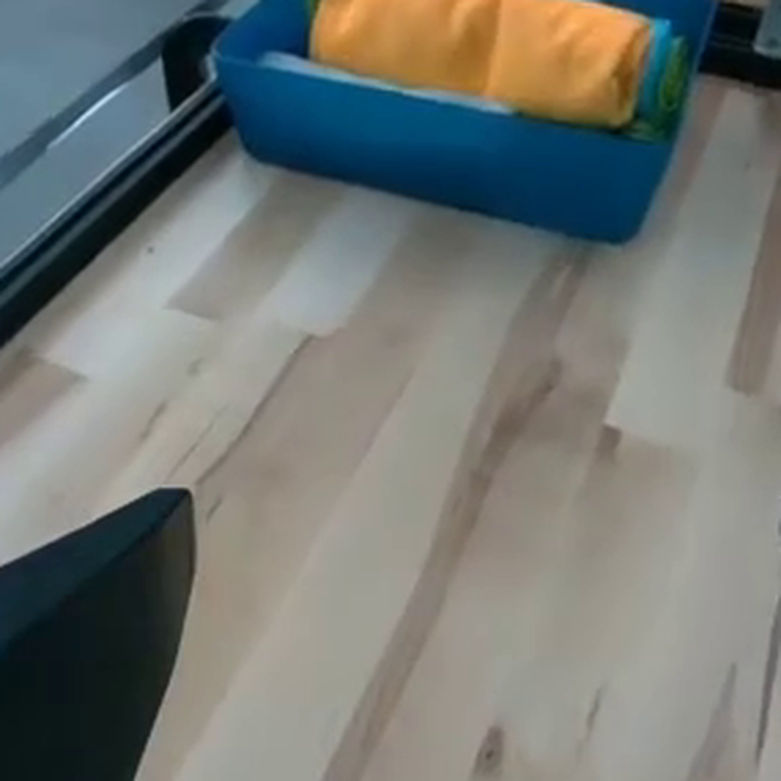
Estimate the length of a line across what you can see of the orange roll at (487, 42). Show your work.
Real span ≈ 19.9 cm
Edge pixels: (311, 7), (644, 74)
Span in the image = √((644 − 311)² + (74 − 7)²) = 340 px
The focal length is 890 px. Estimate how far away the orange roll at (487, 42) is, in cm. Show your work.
Distance = focal length × real span ÷ span in the image = 890 × 19.9 ÷ 340 = 52.1 cm
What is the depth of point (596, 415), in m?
0.398
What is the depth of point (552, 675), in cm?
31.6
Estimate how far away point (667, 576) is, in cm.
34.4
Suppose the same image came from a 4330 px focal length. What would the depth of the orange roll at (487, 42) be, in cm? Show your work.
Distance = focal length × real span ÷ span in the image = 4330 × 19.9 ÷ 340 = 253.4 cm
